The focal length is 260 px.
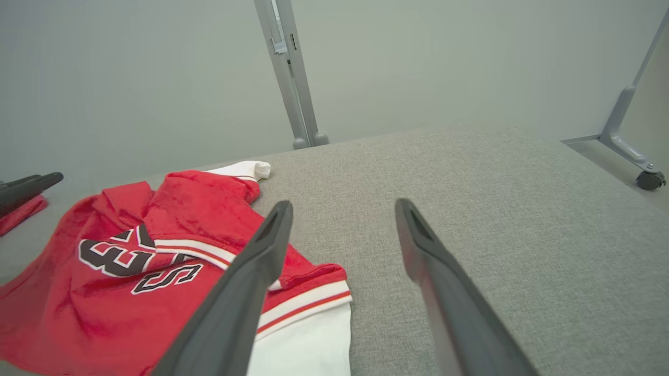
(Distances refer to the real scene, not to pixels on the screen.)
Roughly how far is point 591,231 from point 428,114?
0.59 m

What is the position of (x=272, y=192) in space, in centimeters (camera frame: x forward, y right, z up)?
(34.6, -8.3, -0.8)

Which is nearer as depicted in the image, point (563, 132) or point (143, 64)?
point (143, 64)

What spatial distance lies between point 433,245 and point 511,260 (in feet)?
0.64

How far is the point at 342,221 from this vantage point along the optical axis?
286mm

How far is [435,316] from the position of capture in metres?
0.07

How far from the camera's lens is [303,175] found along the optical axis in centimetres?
37.2

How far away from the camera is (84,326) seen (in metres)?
0.22

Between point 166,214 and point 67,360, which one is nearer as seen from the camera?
point 67,360

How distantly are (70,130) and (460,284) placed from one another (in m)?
1.01

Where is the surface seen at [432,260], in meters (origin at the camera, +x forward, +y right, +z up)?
(0.077, 0.030, -0.022)

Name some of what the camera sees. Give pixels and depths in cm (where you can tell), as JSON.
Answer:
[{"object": "grey post", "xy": [292, 78], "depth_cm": 67.1}, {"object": "caster wheel", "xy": [649, 179]}, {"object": "garment", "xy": [105, 303], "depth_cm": 23.7}]

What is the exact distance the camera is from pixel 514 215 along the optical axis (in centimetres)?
26.1

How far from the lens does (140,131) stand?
71.3 centimetres

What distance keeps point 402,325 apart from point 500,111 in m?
0.81

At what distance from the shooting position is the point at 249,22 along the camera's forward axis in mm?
582

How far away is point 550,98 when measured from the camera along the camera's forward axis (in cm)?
75.8

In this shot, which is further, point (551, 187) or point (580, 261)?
point (551, 187)
